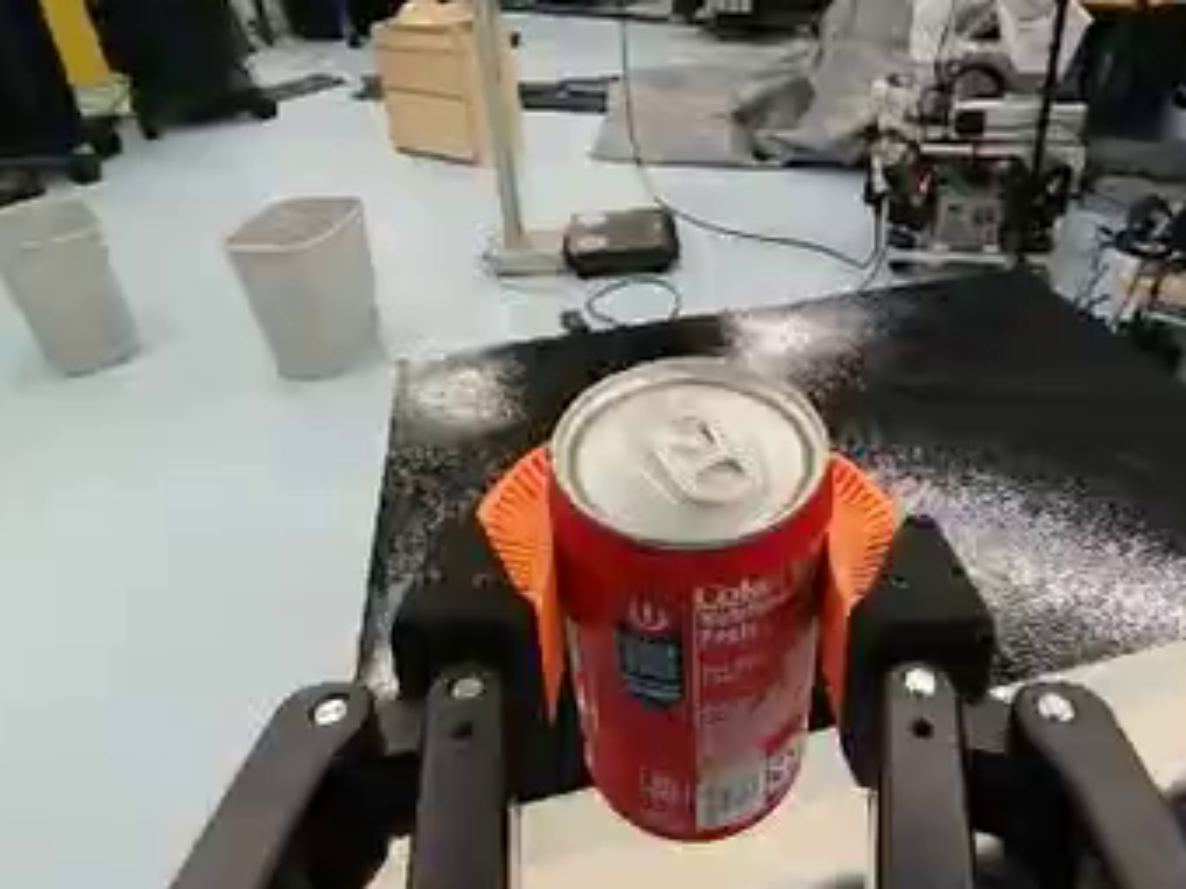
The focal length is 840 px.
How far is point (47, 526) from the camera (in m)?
1.672
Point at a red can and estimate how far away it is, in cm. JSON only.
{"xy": [687, 463], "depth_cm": 16.3}
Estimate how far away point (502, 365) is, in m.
0.552
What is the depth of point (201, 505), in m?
1.724
